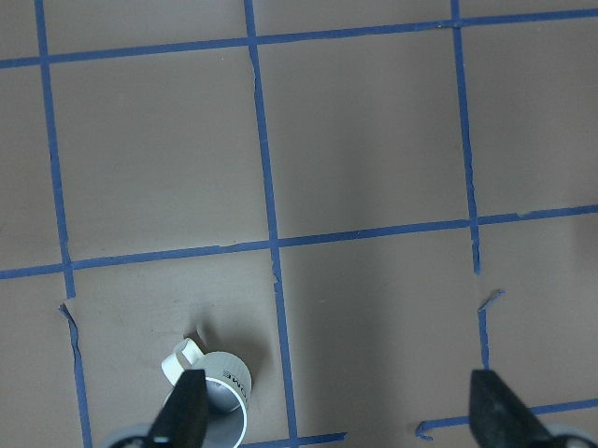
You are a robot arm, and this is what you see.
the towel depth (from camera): Can't see any towel.
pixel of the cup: (216, 406)
